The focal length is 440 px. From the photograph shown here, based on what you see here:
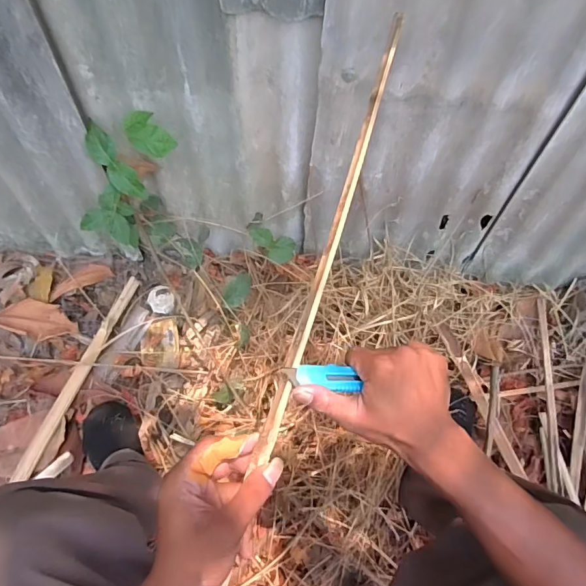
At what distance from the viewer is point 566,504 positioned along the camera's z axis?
1.373 feet

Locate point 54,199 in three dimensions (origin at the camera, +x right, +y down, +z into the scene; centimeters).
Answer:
(-44.5, -17.1, 85.5)

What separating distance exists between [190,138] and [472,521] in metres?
0.683

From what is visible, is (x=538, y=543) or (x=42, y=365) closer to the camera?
(x=538, y=543)

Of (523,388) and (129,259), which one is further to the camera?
(129,259)

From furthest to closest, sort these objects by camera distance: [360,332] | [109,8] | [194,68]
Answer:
[360,332] > [194,68] > [109,8]

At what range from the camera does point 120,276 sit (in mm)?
961

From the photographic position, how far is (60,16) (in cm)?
61.1

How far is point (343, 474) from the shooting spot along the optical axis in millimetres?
773

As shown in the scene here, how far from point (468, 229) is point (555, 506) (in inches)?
22.22

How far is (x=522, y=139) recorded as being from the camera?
69.8 centimetres

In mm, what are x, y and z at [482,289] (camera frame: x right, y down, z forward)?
(395, -5, 917)

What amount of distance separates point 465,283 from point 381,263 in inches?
7.77

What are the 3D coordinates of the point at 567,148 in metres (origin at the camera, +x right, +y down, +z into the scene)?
(0.418, -0.216, 0.692)

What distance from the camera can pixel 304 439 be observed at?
80.0 cm

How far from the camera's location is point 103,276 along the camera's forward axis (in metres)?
0.957

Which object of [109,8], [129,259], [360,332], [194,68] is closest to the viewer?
[109,8]

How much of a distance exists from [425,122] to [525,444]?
2.013ft

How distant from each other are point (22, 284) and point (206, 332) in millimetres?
396

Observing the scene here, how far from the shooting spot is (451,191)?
79.4 centimetres

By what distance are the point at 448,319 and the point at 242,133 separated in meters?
0.531

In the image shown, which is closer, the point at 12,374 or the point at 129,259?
the point at 12,374

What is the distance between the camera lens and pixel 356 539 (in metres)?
0.696
